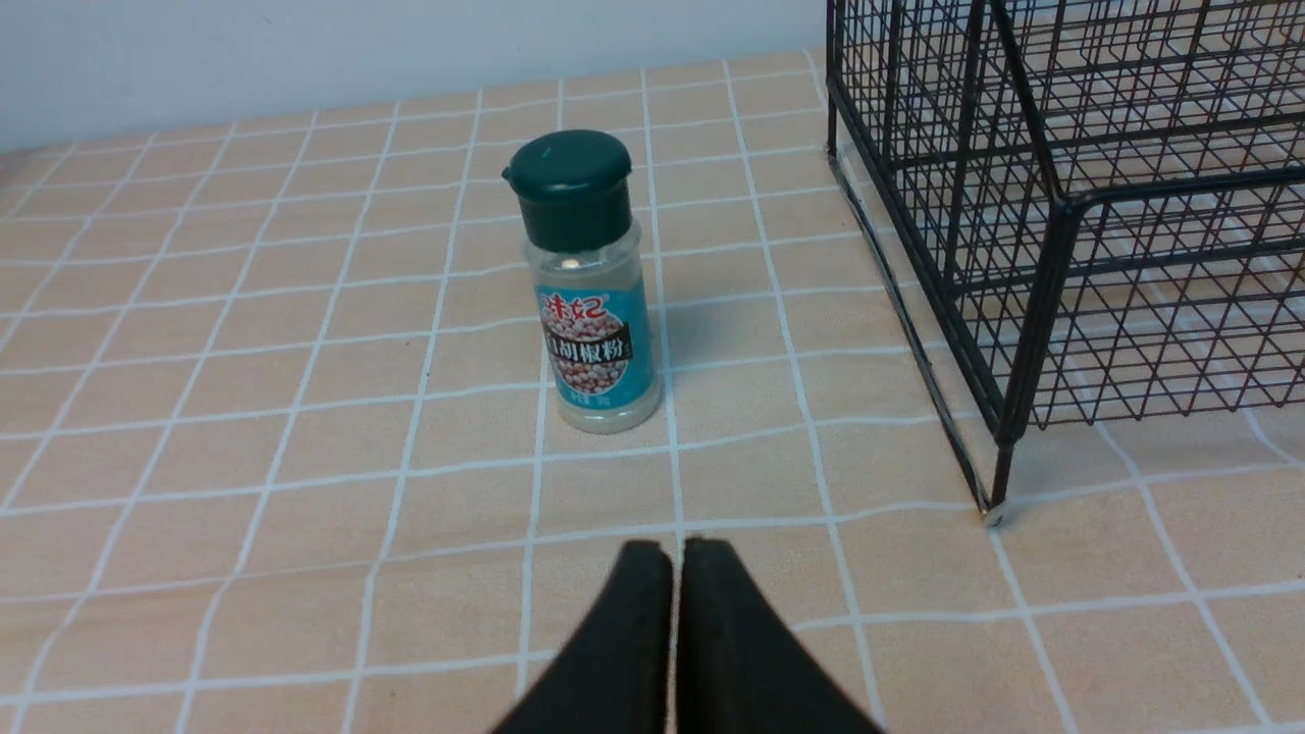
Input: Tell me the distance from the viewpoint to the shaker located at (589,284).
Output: The camera is 28.4 cm from the shaker located at (589,284).
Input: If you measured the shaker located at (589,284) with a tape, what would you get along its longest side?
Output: It's 10.7 cm long.
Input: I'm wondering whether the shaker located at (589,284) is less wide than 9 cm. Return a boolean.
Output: True
